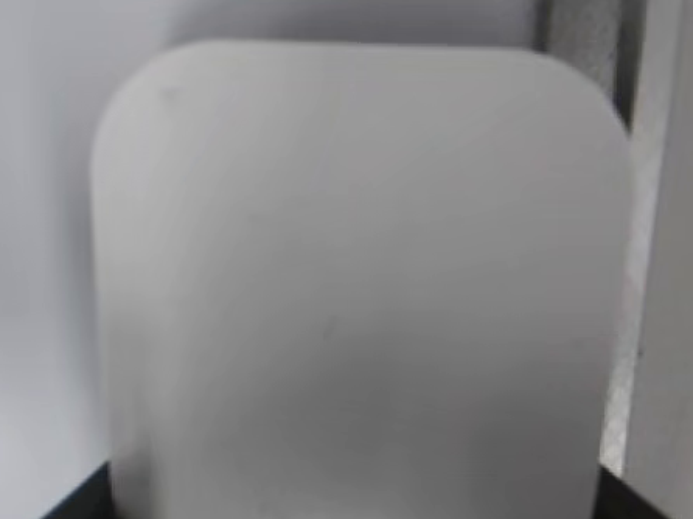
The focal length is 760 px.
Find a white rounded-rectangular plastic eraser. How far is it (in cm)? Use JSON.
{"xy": [358, 383], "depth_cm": 8.9}
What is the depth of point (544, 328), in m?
0.09
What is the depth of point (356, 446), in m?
0.09
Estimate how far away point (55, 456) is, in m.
0.14
